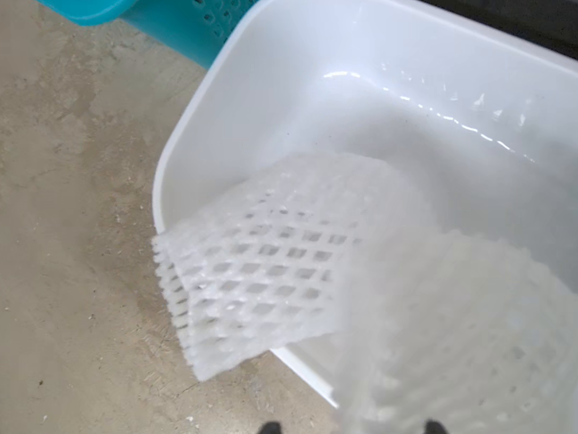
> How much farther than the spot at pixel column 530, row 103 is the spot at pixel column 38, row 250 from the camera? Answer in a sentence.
The spot at pixel column 38, row 250 is 18.5 cm farther back.
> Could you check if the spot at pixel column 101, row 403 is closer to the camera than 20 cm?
no
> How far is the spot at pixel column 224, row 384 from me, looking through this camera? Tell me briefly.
Somewhere near 24.1 cm.
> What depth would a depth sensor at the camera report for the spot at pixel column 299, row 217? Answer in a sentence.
The camera is 14.2 cm from the spot at pixel column 299, row 217.
